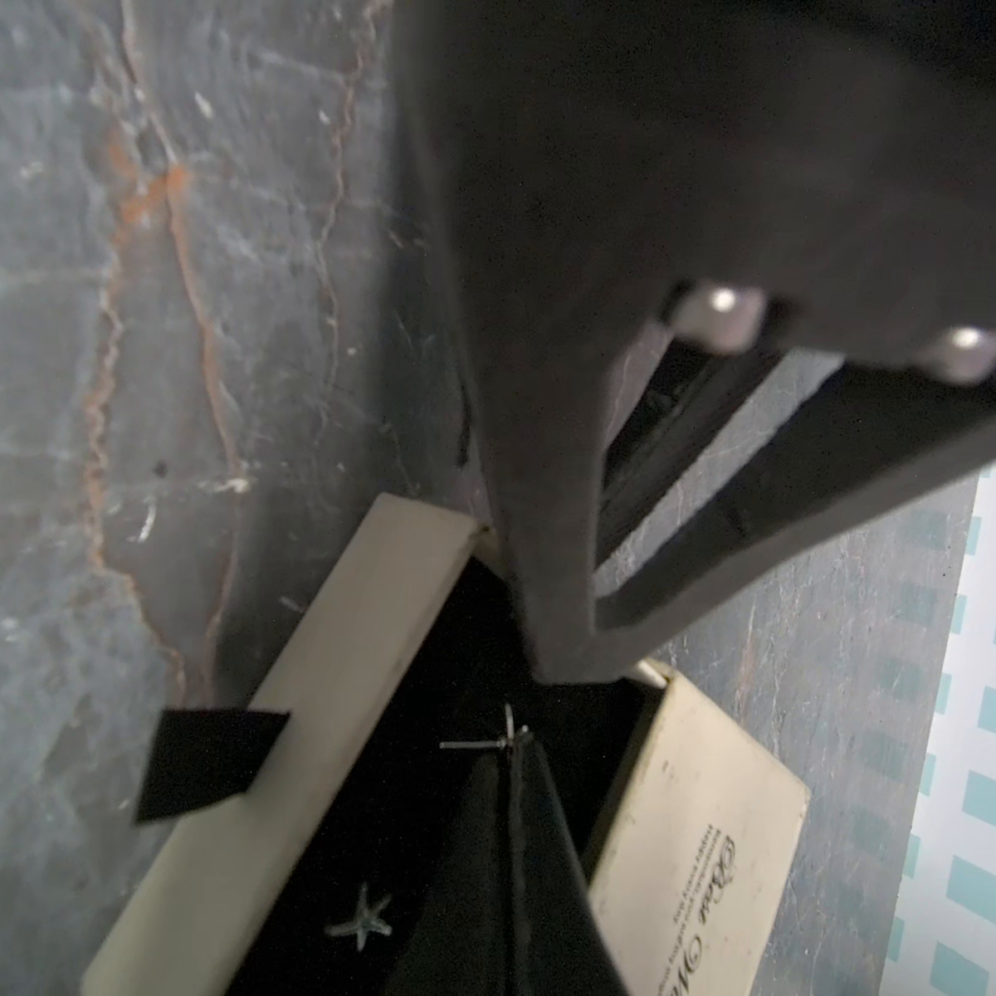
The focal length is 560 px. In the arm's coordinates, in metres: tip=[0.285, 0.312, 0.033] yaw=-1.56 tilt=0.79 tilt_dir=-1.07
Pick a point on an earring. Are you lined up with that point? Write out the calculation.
Earring: at (477, 744)
Spot straight below the gripper: (429, 743)
Gap right in the image ≈ -0.004 m
Gap up in the image ≈ 0.011 m
Image right, in the arm's axes = (cos(yaw), sin(yaw)) = (cos(-1.56), sin(-1.56)) = (0.011, -1.000)
Image up, in the arm's axes = (-sin(yaw), cos(yaw)) = (1.000, 0.011)
Move = gap right × image right + gap up × image up = -0.004 × (0.011, -1.000) + 0.011 × (1.000, 0.011) = (0.011, 0.004) m
Goal = tip + move = (0.285, 0.312) + (0.011, 0.004) = (0.296, 0.316) m
Length of the move = √(0.011² + 0.004²) = 0.012 m
Lined up (within 0.02 m)? 0.012 < 0.02, so yes
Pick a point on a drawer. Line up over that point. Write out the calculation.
Drawer: at (335, 681)
Spot straight below the gripper: (429, 743)
Gap right in the image ≈ -0.026 m
Gap up in the image ≈ 0.026 m
Image right, in the arm's axes = (cos(yaw), sin(yaw)) = (cos(-1.56), sin(-1.56)) = (0.011, -1.000)
Image up, in the arm's axes = (-sin(yaw), cos(yaw)) = (1.000, 0.011)
Move = gap right × image right + gap up × image up = -0.026 × (0.011, -1.000) + 0.026 × (1.000, 0.011) = (0.026, 0.026) m
Goal = tip + move = (0.285, 0.312) + (0.026, 0.026) = (0.311, 0.338) m
Length of the move = √(0.026² + 0.026²) = 0.037 m
Already lined up (within 0.02 m)? 0.037 ≥ 0.02, so no
